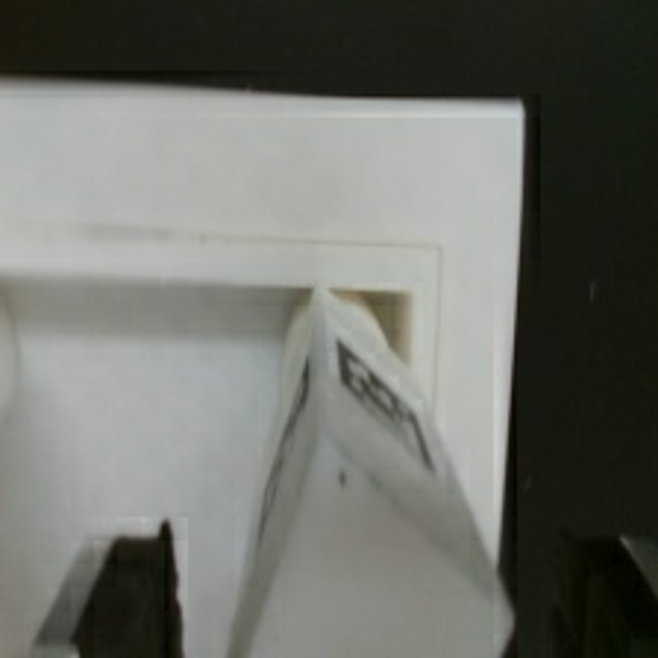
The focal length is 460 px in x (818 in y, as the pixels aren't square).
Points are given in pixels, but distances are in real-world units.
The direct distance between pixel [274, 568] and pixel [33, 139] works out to 9.2 cm.
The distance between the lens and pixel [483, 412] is 12.6 cm.
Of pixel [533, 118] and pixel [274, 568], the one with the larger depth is pixel [533, 118].
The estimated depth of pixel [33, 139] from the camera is 11.1 cm.
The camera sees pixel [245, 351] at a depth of 14.7 cm.
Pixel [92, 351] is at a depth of 14.6 cm.
